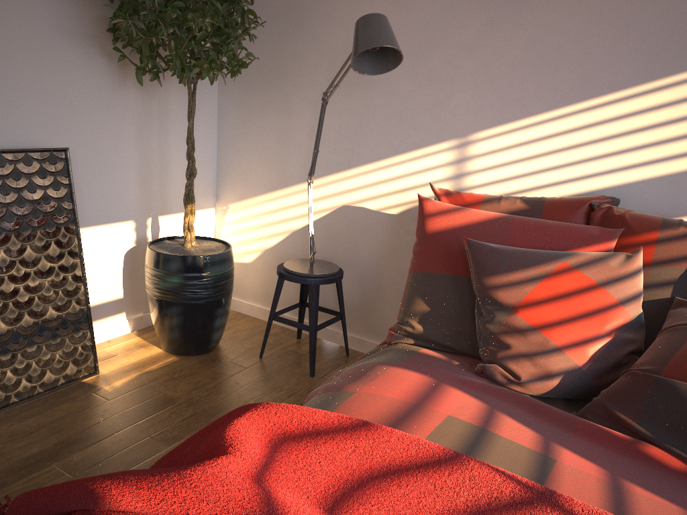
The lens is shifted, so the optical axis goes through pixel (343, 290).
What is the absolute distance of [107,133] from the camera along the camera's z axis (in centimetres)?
284

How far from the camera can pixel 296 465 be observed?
1251mm

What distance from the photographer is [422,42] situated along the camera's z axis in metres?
2.69

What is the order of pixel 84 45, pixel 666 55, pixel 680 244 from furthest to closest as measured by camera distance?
pixel 84 45, pixel 666 55, pixel 680 244

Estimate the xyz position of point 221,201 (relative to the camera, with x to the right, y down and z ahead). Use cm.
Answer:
(-73, -53, 356)

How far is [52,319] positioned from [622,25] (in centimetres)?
259

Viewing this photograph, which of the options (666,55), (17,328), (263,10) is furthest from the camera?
(263,10)

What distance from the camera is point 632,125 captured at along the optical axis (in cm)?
232

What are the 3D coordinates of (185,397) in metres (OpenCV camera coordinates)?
(-0.69, 0.47, 2.61)

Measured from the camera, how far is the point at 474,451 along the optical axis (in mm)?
1380

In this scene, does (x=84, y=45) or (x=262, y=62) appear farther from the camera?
(x=262, y=62)

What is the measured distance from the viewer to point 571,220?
2.27m

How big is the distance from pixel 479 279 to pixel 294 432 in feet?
2.93

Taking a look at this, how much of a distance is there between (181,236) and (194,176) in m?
0.42

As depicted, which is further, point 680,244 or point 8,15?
point 8,15

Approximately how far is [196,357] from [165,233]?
2.48 ft

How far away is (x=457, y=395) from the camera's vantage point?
1.66 meters

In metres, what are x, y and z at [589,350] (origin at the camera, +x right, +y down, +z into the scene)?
(0.73, 0.18, 1.77)

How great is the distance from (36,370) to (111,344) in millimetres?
575

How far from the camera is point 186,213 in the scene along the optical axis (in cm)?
290

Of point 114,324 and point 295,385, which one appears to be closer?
point 295,385

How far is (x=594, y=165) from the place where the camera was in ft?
7.96

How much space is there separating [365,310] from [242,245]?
890mm
